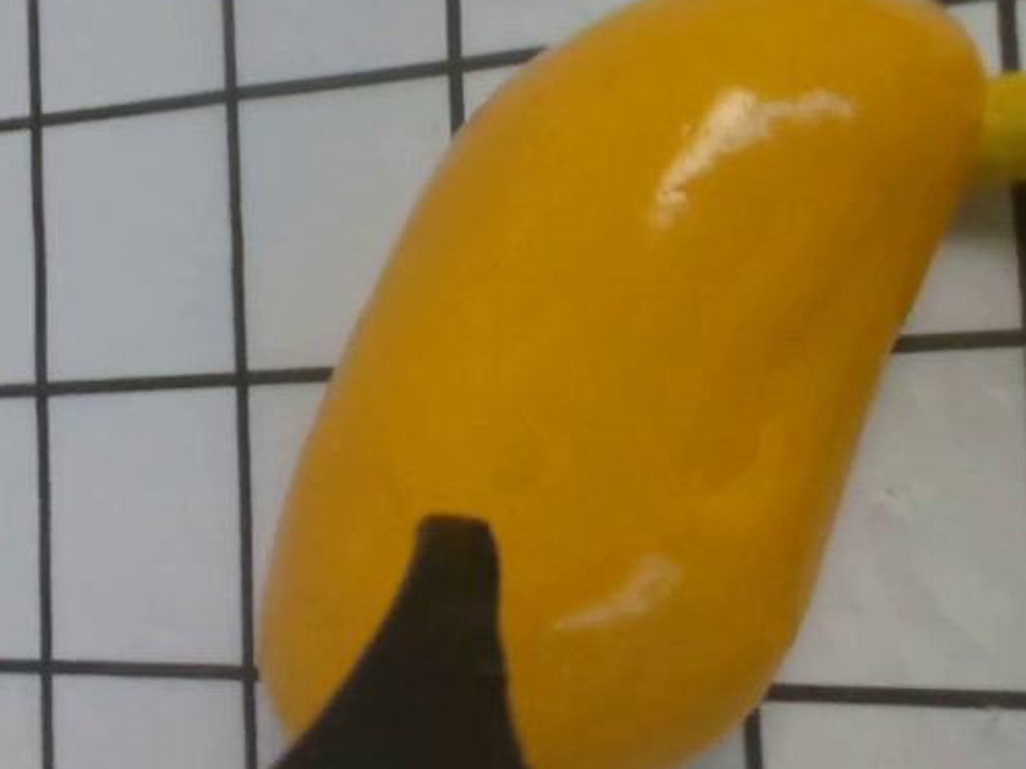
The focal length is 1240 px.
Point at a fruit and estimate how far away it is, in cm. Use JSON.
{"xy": [633, 376], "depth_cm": 13.8}
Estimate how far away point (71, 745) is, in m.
0.22
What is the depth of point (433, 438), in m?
0.14
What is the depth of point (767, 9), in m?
0.14
